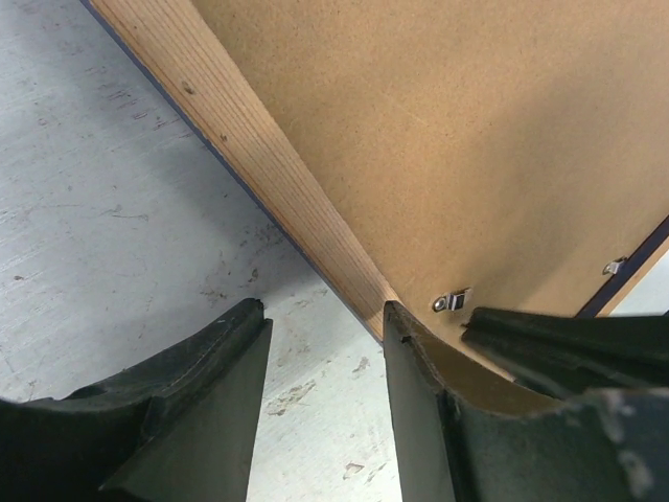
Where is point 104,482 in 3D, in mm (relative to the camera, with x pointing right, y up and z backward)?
(-29, -29, -56)

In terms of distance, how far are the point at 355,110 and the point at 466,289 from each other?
0.337ft

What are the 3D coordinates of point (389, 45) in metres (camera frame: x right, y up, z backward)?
(0.015, 0.056, -0.123)

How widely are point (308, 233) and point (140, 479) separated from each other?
7.8cm

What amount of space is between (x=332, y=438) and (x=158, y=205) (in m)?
0.144

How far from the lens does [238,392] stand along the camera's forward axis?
10.9cm

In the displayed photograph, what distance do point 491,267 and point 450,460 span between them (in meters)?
0.155

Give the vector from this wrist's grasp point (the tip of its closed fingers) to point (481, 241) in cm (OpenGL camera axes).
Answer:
(6.5, 2.3, -3.7)

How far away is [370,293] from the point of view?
152mm

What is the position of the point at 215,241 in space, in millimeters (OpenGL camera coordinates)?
(-35, 3, -133)

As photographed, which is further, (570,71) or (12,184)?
(570,71)

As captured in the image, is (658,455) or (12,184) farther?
(12,184)

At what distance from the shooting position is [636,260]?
0.920 feet

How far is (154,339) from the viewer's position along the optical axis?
0.136 m

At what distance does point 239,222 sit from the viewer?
0.134 m

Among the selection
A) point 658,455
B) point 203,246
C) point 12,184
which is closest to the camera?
point 658,455

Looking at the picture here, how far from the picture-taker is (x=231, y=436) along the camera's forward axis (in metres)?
0.103

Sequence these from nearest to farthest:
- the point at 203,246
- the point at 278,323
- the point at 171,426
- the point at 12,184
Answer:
the point at 171,426
the point at 12,184
the point at 203,246
the point at 278,323

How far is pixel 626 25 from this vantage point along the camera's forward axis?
17.4cm

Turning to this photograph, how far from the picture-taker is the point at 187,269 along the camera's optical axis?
0.431ft

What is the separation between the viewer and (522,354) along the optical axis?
16.8 cm

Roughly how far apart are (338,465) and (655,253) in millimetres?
235

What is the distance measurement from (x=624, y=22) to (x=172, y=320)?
0.197 meters

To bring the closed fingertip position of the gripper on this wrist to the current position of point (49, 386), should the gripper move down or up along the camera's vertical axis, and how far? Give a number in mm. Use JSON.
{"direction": "down", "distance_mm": 19}

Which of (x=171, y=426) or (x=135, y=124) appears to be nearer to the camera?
(x=171, y=426)

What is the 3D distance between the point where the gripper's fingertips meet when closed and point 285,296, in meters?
0.015

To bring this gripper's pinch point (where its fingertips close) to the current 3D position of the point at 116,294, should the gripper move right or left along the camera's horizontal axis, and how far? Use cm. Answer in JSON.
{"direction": "left", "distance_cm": 5.5}
